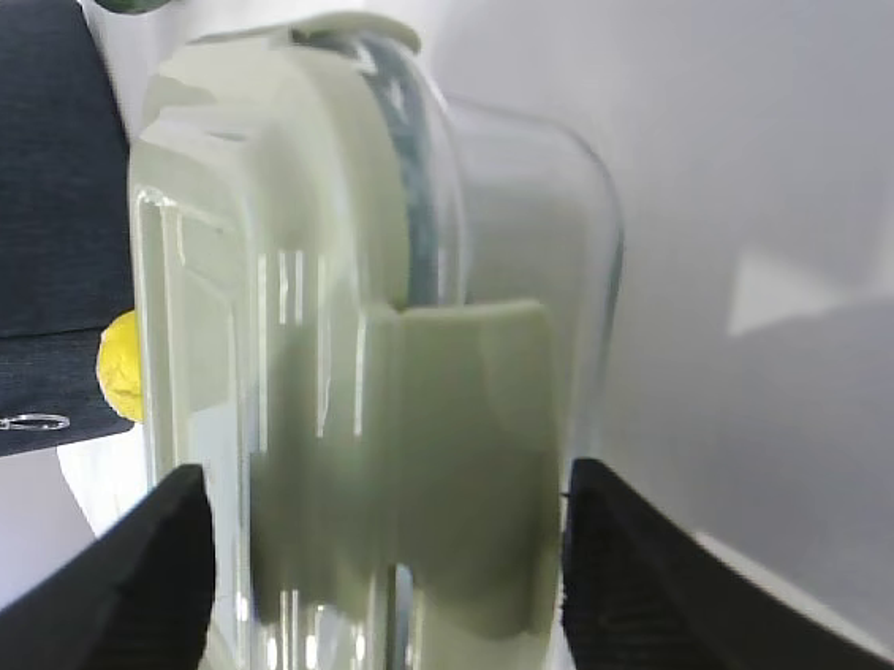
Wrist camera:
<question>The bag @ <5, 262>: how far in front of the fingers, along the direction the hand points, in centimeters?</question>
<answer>23.4 centimeters.</answer>
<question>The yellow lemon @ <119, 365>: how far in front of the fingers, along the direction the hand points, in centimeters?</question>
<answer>16.5 centimeters.</answer>
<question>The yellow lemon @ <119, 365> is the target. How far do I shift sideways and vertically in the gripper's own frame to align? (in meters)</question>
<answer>0.096 meters to the left and 0.052 meters down.</answer>
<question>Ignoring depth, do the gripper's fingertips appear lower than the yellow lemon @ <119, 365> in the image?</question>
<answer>Yes.</answer>
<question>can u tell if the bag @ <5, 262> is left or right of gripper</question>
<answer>Left.</answer>
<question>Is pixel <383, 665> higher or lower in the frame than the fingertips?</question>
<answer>Lower.</answer>
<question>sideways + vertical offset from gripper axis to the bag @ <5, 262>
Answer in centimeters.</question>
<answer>16.2 centimeters to the left and 3.3 centimeters down.</answer>
